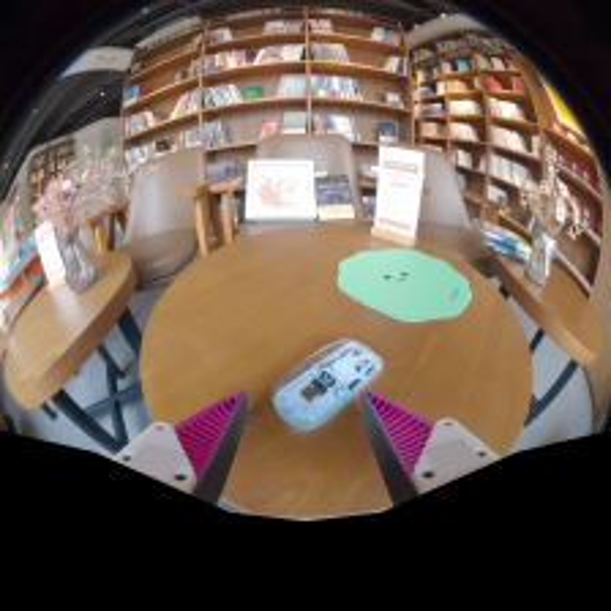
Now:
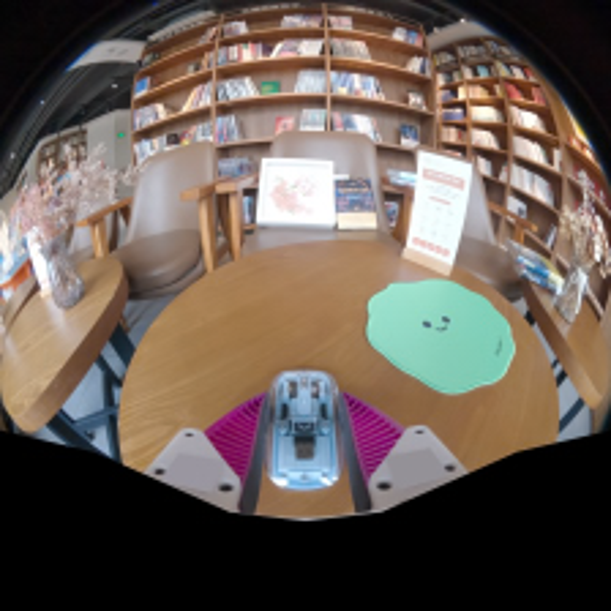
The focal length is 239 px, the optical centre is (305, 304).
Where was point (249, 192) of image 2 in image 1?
[237, 193]
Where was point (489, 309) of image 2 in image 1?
[448, 269]
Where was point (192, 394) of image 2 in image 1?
[203, 328]
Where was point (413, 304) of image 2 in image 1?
[376, 265]
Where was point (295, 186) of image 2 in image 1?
[280, 184]
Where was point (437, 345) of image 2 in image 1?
[396, 290]
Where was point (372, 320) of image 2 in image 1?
[341, 275]
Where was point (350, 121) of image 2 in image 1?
[330, 122]
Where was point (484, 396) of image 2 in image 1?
[439, 325]
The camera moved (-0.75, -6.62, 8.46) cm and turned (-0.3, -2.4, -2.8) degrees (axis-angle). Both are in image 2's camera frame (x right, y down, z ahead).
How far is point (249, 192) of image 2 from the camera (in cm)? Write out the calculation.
Match in image 1: (237, 193)
Lens distortion: too large to triangulate
Depth by eye ≈ 180.6 cm
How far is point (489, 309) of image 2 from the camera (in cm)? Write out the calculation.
Match in image 1: (448, 269)
Lens distortion: too large to triangulate
Depth by eye ≈ 31.4 cm
